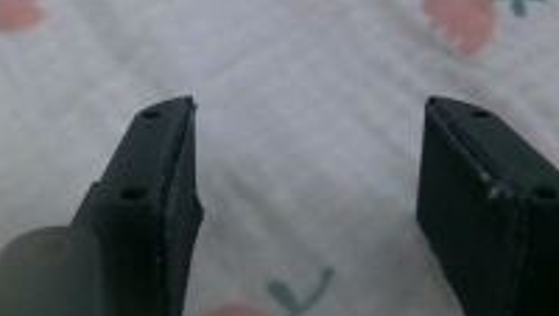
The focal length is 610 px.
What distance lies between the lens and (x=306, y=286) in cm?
11.5

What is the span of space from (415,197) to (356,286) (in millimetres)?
21

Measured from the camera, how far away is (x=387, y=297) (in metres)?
0.114

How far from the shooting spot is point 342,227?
119 mm

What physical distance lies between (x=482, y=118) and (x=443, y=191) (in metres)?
0.012

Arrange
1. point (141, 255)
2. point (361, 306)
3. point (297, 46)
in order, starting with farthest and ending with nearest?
point (297, 46), point (361, 306), point (141, 255)

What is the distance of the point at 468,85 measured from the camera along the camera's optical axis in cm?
12.8

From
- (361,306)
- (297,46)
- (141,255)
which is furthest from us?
(297,46)

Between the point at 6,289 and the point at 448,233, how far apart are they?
0.193 feet

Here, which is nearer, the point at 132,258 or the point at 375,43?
the point at 132,258

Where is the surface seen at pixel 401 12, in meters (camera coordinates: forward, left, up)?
(0.136, -0.027, 0.033)

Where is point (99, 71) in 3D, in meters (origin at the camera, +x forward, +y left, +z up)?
(0.136, 0.041, 0.020)

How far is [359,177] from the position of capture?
0.122m

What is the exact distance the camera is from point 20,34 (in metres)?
0.141

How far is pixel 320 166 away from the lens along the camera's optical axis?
0.124 meters

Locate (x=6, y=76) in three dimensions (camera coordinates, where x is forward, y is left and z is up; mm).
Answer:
(137, 63, 19)

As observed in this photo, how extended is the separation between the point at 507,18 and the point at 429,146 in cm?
5.6

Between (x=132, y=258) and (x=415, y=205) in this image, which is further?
(x=415, y=205)

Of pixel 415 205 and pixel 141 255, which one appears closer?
pixel 141 255

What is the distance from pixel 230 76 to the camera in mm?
133

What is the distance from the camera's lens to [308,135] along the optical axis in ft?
0.415

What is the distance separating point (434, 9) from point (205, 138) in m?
0.059
